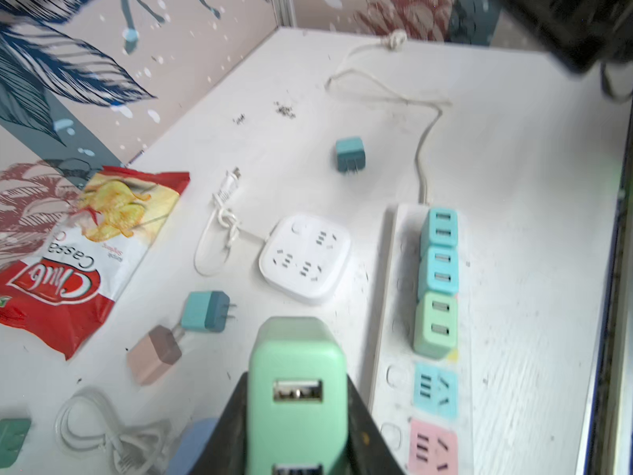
Q: Someone ordered these by distance from the lens, farthest first: the white socket block at (305, 253), then the green plug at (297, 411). Is that correct or wrong?
A: Correct.
Q: To get the white socket block at (305, 253) sharp after focusing on the green plug, would the focus have to move farther out?
A: Yes.
